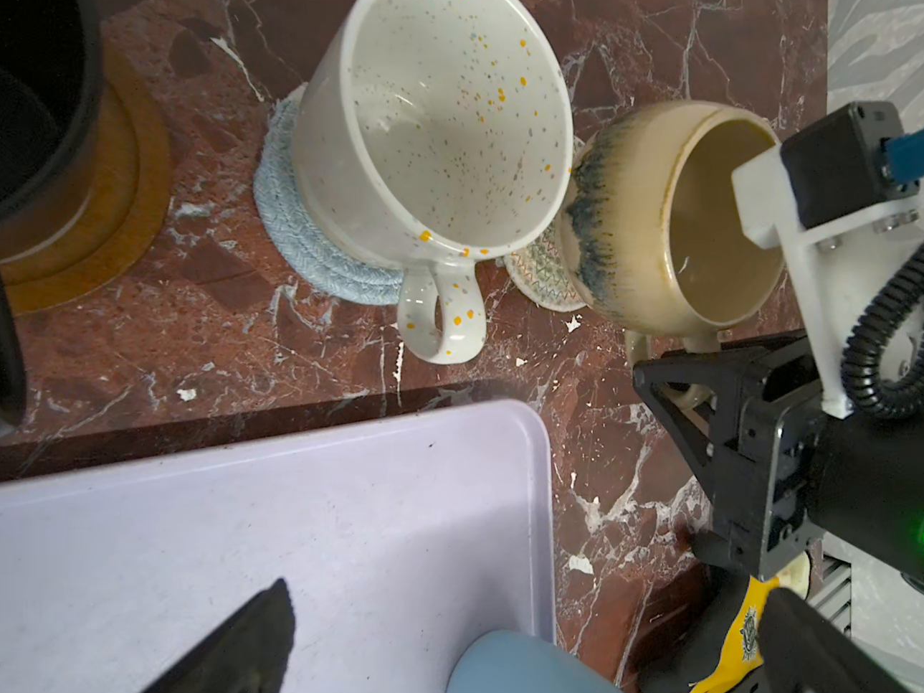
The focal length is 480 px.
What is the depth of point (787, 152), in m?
0.165
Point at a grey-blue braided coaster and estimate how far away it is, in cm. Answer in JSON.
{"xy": [292, 240], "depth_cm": 21.8}
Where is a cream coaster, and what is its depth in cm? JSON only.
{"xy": [535, 272], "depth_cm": 30.0}
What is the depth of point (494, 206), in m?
0.218
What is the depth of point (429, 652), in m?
0.267
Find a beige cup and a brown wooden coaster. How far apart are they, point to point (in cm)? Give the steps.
Beige cup: at (658, 224), depth ≈ 19.5 cm
Brown wooden coaster: at (130, 186), depth ≈ 18.0 cm
Gap across the image ≈ 20.1 cm
Depth gap = 19.5 - 18.0 = 1.5 cm
Distance = √(gap across the image² + depth gap²) = √(20.1² + 1.5²) = 20.2 cm
